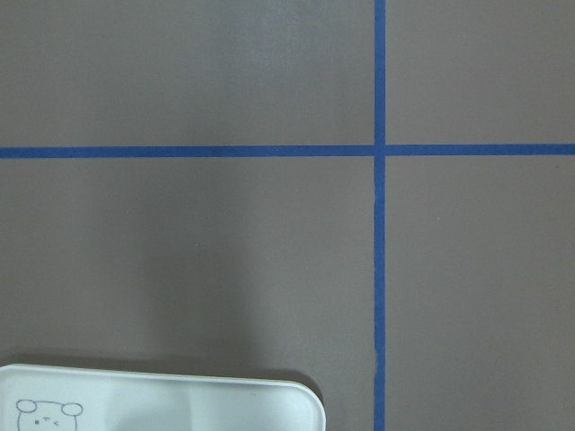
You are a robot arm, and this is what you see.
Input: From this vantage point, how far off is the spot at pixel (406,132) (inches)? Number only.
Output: 14.7
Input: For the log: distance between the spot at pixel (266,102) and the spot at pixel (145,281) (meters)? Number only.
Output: 0.195
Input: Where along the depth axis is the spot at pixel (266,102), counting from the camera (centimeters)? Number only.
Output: 37.2
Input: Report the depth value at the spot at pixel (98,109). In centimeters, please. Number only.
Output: 37.2
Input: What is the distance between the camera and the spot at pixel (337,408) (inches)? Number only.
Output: 14.8
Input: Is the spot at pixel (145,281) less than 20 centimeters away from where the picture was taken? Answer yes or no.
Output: no
